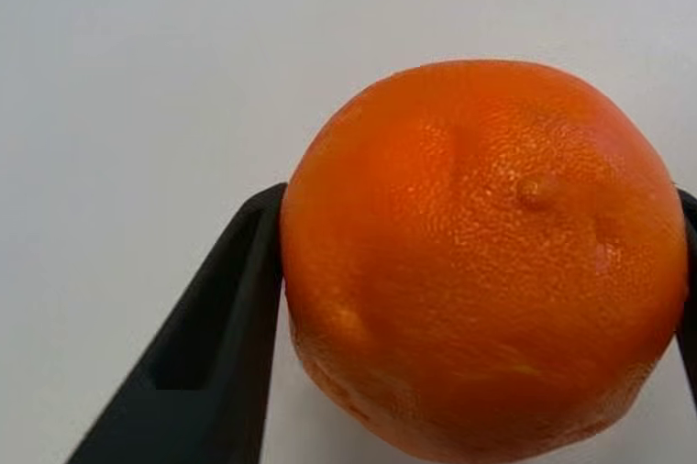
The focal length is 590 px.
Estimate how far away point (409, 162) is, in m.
0.083
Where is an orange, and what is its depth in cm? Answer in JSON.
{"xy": [482, 224], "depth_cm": 7.9}
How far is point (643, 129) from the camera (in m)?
0.171
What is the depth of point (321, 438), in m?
0.147
